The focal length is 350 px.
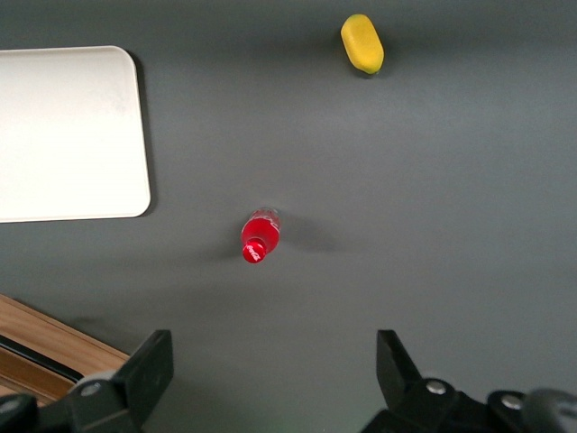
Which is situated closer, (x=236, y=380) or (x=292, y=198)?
(x=292, y=198)

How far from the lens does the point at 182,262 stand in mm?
604

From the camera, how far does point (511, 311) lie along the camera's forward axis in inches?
24.80

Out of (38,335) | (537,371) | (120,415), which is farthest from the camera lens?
(537,371)

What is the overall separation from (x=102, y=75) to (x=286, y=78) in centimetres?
29.1

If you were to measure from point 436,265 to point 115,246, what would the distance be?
1.846 feet

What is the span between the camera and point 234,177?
1.889ft

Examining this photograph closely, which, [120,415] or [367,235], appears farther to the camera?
[367,235]

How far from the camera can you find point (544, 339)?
2.107 feet

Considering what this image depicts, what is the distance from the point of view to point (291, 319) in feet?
2.06

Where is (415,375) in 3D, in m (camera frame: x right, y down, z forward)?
(0.038, 0.049, 0.107)

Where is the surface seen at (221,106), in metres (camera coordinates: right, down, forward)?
(-0.114, -0.176, 0.554)

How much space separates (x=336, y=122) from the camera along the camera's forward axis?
0.56 meters

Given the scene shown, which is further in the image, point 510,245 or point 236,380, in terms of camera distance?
point 236,380

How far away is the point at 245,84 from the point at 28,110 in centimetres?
35.2

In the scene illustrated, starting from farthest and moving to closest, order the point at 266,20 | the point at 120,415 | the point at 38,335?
the point at 38,335 > the point at 266,20 > the point at 120,415

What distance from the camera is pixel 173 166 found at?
0.57 meters

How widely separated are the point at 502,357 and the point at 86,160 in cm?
82.2

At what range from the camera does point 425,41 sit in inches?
21.14

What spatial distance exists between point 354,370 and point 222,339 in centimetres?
25.3

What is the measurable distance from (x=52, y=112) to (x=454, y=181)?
0.67 m

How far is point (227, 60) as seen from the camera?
541mm

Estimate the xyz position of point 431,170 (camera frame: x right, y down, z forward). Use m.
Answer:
(0.231, -0.078, 0.577)
